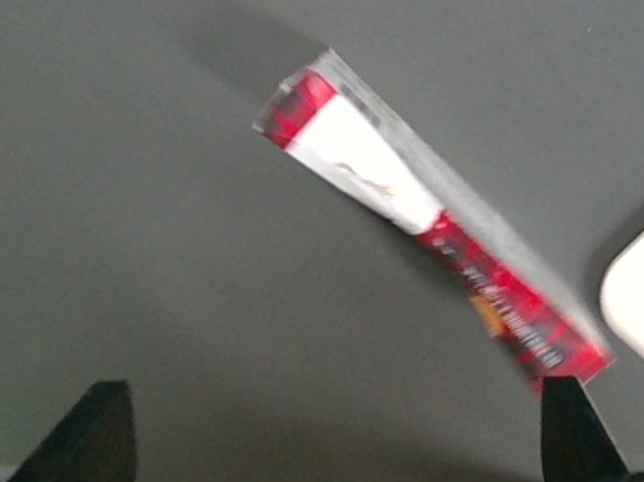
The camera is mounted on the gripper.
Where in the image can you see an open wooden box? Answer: Not in frame
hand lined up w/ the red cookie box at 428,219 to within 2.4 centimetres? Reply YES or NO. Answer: NO
